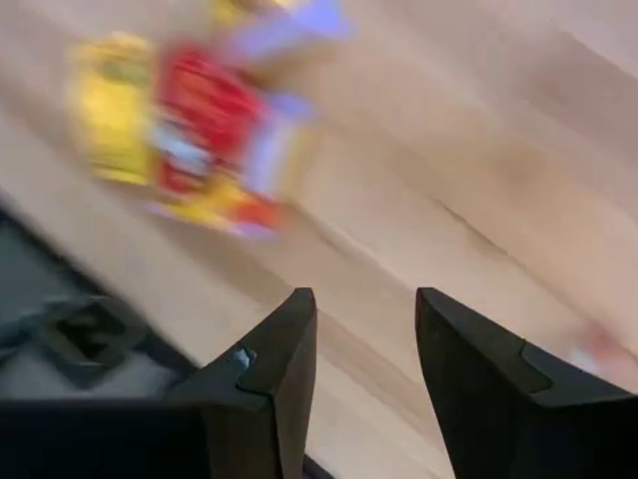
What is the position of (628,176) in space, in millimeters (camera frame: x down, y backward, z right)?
(-27, -175, 130)

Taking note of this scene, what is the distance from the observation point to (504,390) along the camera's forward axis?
64 millimetres

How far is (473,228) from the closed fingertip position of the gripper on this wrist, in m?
0.116

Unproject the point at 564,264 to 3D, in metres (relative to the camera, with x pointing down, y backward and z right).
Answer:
(0.011, -0.194, 0.113)

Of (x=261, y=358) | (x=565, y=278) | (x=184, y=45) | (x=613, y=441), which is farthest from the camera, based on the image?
(x=184, y=45)

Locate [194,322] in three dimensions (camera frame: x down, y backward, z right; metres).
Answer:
(0.055, -0.290, -0.082)

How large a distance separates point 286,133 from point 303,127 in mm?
12

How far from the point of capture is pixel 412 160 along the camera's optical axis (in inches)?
8.17

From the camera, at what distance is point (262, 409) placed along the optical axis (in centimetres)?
5.4

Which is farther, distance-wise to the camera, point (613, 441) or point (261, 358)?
point (261, 358)

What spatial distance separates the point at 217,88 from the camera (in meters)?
0.213

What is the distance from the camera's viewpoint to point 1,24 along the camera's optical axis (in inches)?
11.06

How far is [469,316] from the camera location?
0.283 feet

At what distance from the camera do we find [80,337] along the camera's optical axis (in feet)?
0.877

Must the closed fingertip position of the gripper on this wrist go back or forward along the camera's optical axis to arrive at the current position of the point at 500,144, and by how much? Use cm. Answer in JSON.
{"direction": "forward", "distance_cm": 8.2}

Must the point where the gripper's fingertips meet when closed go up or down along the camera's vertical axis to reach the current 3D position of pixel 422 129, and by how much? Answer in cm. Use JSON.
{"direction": "up", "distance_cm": 7.0}

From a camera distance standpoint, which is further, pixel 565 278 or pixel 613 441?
pixel 565 278

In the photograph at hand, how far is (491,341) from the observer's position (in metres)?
0.075

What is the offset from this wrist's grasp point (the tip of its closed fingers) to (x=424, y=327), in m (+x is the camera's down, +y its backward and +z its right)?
(0.002, 0.012, 0.009)

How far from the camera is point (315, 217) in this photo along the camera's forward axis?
0.772 ft

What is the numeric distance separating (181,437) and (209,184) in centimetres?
19.5

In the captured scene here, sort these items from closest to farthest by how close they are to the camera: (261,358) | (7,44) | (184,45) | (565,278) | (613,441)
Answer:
(613,441) < (261,358) < (565,278) < (184,45) < (7,44)

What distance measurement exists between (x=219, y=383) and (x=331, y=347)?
200 millimetres

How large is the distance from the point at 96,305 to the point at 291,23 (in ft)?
0.708

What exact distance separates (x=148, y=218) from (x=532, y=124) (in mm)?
227

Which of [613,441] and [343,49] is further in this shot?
[343,49]

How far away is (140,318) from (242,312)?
78 millimetres
